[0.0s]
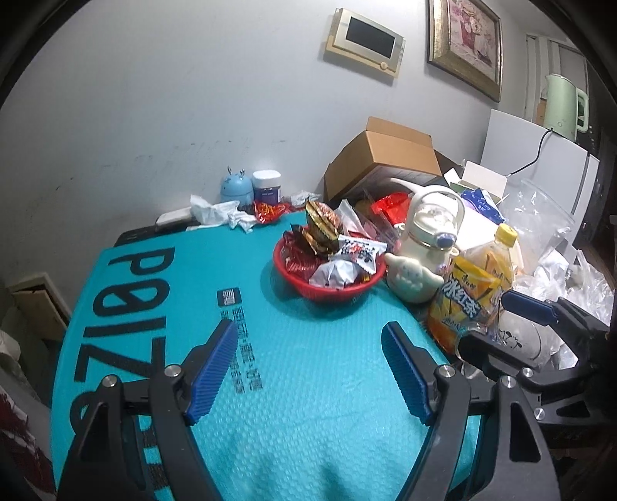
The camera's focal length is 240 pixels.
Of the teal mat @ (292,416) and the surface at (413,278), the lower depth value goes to the teal mat @ (292,416).
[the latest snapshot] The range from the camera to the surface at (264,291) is 38 cm.
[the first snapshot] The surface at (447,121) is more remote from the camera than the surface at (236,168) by 10 cm.
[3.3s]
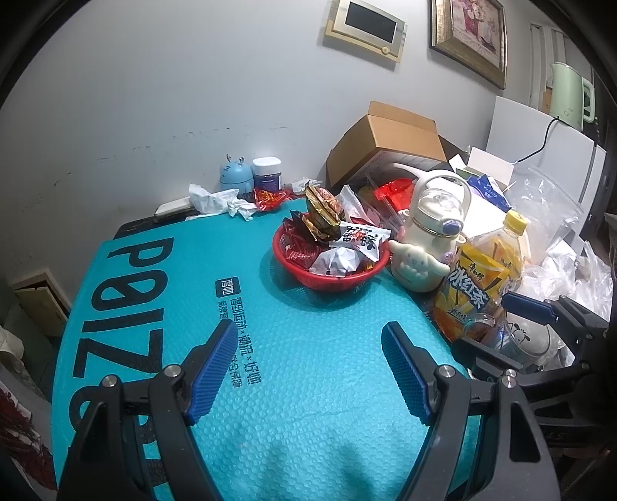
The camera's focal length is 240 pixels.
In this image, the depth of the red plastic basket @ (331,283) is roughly 30 cm.
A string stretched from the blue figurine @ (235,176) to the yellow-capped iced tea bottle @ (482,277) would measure 52 cm.
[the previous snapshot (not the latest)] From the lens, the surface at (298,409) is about 23 cm away.
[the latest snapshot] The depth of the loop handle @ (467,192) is 28 cm.
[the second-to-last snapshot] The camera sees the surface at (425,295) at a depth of 34 cm.
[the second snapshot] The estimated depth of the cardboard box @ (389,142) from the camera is 43 cm.
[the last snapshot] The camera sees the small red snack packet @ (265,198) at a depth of 52 cm.
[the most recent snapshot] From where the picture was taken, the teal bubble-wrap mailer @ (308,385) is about 24 cm away.
